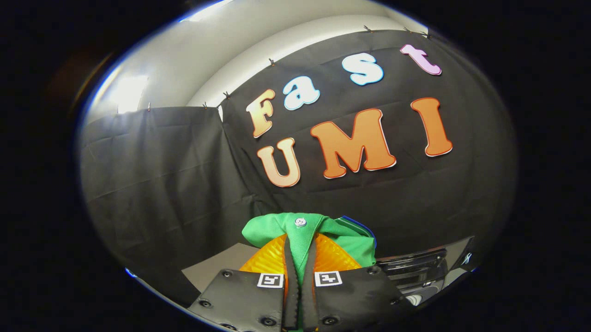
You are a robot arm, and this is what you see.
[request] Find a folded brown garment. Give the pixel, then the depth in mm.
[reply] I don't see the folded brown garment anywhere in the frame.
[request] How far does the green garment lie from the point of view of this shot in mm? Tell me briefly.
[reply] 118 millimetres.
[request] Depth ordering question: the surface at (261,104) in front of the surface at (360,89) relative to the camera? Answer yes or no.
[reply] No
